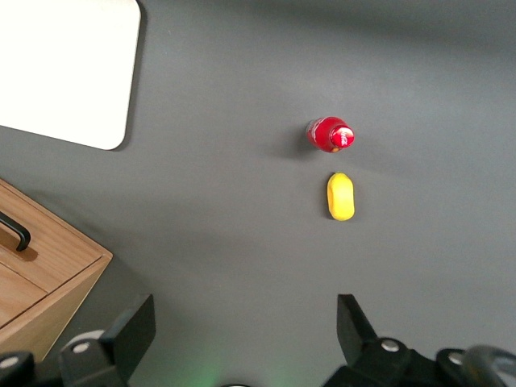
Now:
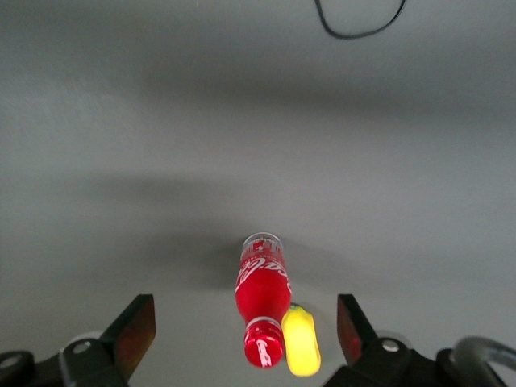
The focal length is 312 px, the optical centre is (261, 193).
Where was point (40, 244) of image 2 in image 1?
[169, 114]
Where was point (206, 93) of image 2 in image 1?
[296, 17]
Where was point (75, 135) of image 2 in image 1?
[204, 39]
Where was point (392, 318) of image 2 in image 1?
[402, 190]
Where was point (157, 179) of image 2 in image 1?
[255, 74]
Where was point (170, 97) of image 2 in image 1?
[271, 18]
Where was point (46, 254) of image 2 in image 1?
[172, 121]
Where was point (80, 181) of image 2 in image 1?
[203, 71]
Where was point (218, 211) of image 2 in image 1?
[293, 101]
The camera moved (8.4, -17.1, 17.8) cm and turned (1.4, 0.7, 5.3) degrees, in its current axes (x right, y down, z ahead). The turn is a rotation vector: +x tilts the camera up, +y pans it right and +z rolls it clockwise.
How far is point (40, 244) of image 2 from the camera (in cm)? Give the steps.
Same point in image 1: (169, 114)
Lens distortion: small
Without the rotation = (169, 114) rotated by (-1.4, -0.7, -5.3) degrees = (159, 131)
Shift in x = 159 - 40 = 119 px
Pixels from centre = 159 - 261 = -102 px
Depth = (focal length * move right - pixels from centre * move ahead) / shift = (312 * 8.4 - (-102) * 17.8) / 119 = (2620.8 - (-1815.6)) / 119 = 4436.4 / 119 = 37.3 cm
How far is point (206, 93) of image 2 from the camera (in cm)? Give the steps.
Same point in image 1: (296, 17)
Lens distortion: small
Without the rotation = (296, 17) rotated by (-1.4, -0.7, -5.3) degrees = (276, 25)
Shift in x = 276 - 206 = 70 px
Pixels from centre = 276 - 261 = 15 px
Depth = (focal length * move right - pixels from centre * move ahead) / shift = (312 * 8.4 - 15 * 17.8) / 70 = (2620.8 - 267) / 70 = 2353.8 / 70 = 33.6 cm
